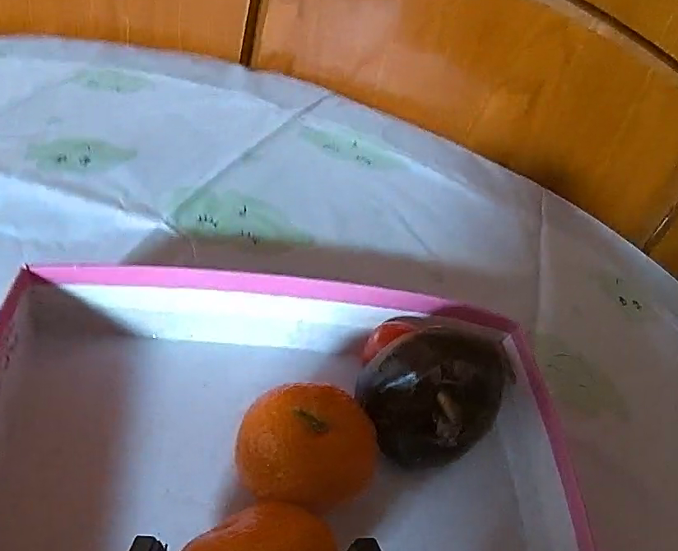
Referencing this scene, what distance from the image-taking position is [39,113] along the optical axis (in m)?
0.288

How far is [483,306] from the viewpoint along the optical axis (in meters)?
0.246

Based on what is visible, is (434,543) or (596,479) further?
(596,479)

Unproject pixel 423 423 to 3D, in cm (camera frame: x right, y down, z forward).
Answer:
(2.6, 4.3, 14.5)

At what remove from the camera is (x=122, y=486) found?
0.128 meters

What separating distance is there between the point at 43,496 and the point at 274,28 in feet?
1.337

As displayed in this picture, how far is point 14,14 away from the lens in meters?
0.440

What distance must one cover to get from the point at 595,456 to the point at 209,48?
1.433 feet

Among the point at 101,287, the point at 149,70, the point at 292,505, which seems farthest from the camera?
the point at 149,70

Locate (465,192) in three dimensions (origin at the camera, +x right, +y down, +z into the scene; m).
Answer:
(0.085, -0.058, 0.332)

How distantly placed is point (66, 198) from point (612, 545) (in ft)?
0.968

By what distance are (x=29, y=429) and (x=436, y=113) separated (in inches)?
15.13

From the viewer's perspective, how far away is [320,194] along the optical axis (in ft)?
0.900

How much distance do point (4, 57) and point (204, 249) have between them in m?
0.357

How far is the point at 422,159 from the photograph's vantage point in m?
0.350

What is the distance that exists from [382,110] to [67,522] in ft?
1.298

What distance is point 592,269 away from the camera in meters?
0.322

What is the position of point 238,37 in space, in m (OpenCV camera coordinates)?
(-0.079, -0.222, 0.419)

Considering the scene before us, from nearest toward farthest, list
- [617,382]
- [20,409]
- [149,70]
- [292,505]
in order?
[292,505]
[20,409]
[617,382]
[149,70]

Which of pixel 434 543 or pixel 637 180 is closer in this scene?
pixel 434 543

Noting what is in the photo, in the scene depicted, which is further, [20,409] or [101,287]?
[101,287]

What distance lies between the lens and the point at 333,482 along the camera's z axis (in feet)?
0.397

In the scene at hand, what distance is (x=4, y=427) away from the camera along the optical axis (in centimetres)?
12.5
